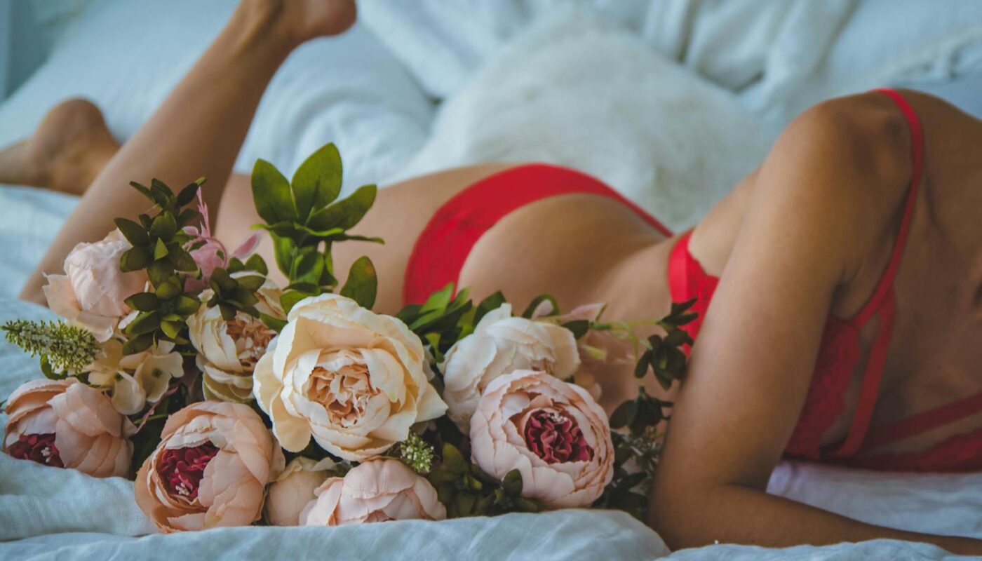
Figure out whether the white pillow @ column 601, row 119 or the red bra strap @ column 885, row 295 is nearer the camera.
The red bra strap.
